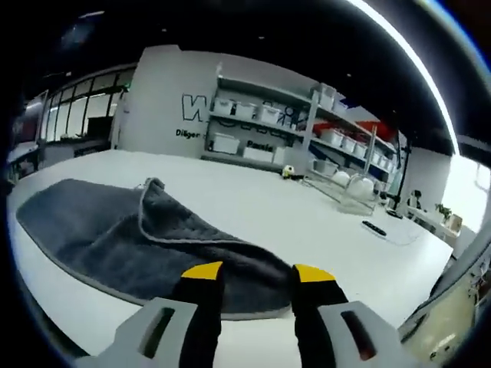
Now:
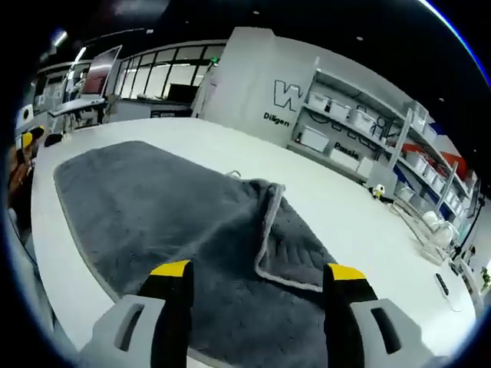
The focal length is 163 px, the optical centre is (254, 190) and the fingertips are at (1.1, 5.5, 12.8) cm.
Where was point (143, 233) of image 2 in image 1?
[79, 237]
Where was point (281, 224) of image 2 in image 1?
[154, 200]
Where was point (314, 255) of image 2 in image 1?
[187, 221]
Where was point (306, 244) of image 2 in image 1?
[179, 213]
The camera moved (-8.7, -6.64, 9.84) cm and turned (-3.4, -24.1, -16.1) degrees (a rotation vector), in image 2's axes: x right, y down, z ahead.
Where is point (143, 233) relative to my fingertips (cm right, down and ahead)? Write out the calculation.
Same point in image 1: (79, 237)
Lens distortion: too large to triangulate
Depth by eye ≈ 16.2 cm
Right of the camera ≈ -13.8 cm
Down from the camera ≈ 5.3 cm
From the fingertips = (right, down, depth) - fingertips = (-13.8, 5.3, 16.2) - (1.1, 5.5, 12.8) = (-14.9, -0.2, 3.4) cm
Between the fingers? no
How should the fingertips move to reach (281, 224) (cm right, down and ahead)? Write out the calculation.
Same point in image 1: (154, 200)
Lens distortion: too large to triangulate
Depth by eye ≈ 18.2 cm
Right of the camera = (x - centre x) · depth / focal length = (281 - 254) · 18.2 / 163 = 3.0 cm
Down from the camera = (y - centre y) · depth / focal length = (224 - 190) · 18.2 / 163 = 3.8 cm
From the fingertips = (right, down, depth) - fingertips = (3.0, 3.8, 18.2) - (1.1, 5.5, 12.8) = (1.9, -1.7, 5.4) cm
Between the fingers? no
